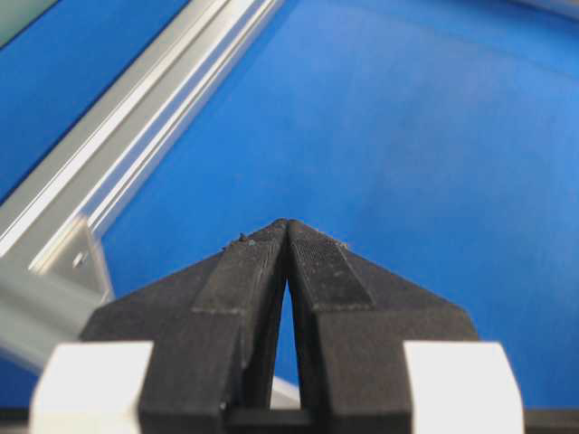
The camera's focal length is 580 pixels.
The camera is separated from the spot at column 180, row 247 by 255mm.
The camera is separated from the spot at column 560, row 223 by 269mm.
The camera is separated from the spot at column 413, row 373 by 65mm.
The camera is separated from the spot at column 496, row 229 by 266mm.
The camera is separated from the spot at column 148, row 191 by 273mm.
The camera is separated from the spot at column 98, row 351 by 69mm.
